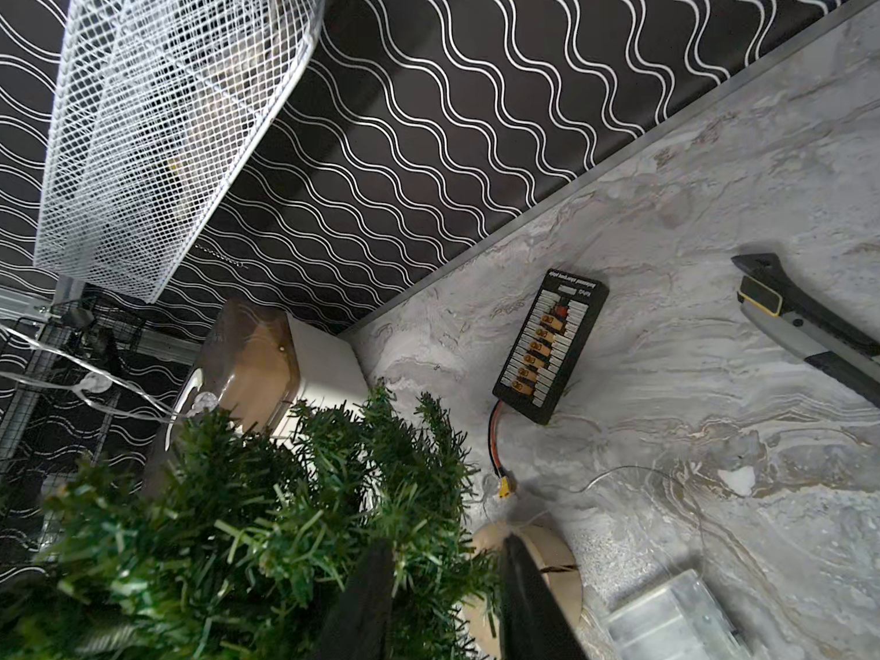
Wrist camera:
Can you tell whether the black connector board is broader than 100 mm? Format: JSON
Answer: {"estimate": false}
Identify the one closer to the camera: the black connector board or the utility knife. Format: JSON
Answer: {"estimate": "utility knife"}
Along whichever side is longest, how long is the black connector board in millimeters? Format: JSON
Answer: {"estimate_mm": 145}
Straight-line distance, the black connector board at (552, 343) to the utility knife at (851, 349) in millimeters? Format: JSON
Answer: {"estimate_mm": 213}
